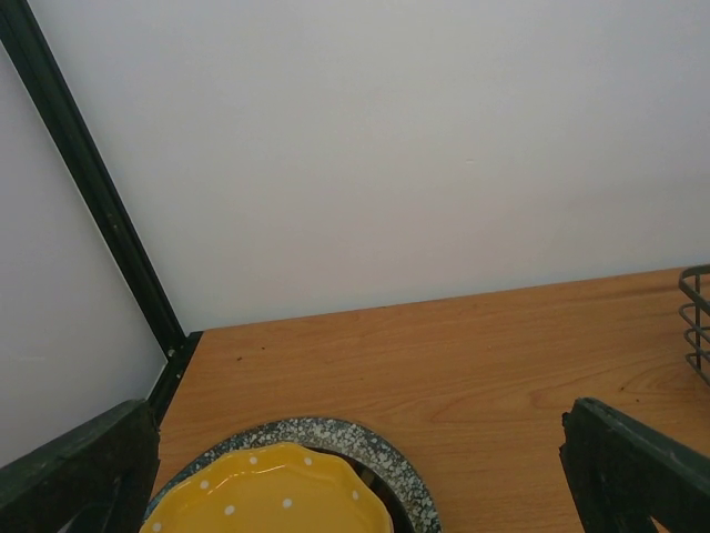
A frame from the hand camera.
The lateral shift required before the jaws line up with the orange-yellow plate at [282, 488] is 6 cm left.
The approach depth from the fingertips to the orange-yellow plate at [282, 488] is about 17 cm.
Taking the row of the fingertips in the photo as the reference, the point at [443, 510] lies below it.
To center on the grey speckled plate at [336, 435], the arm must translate left.
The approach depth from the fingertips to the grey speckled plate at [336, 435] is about 25 cm.
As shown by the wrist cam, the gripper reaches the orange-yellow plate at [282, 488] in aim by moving down.
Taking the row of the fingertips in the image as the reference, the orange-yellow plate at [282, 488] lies below it.
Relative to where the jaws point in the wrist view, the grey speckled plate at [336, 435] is 26 cm down.
